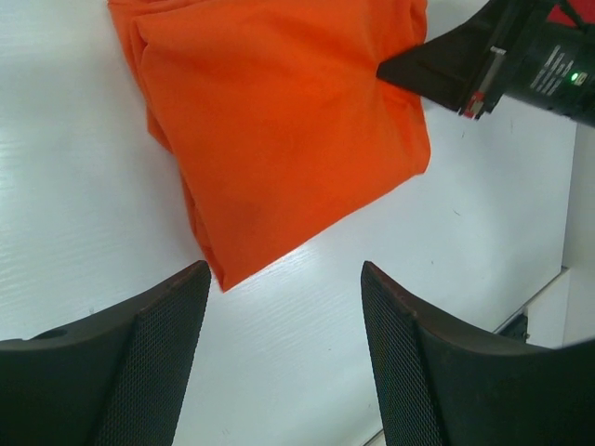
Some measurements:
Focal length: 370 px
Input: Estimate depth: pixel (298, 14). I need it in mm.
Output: Estimated at 250 millimeters.
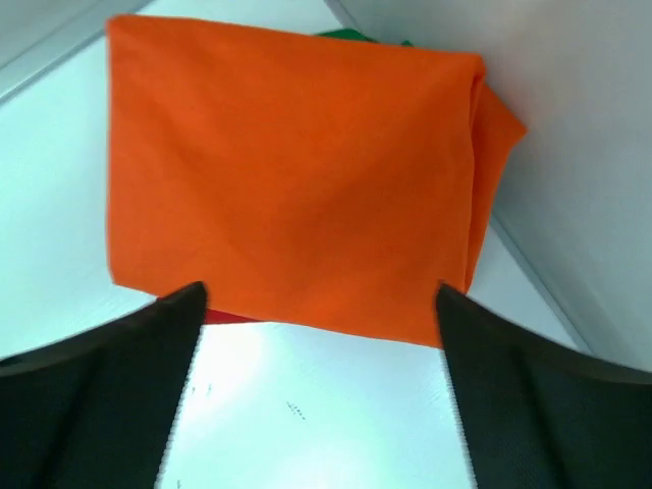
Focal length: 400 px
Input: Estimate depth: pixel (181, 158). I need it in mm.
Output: Estimated at 246 millimeters.
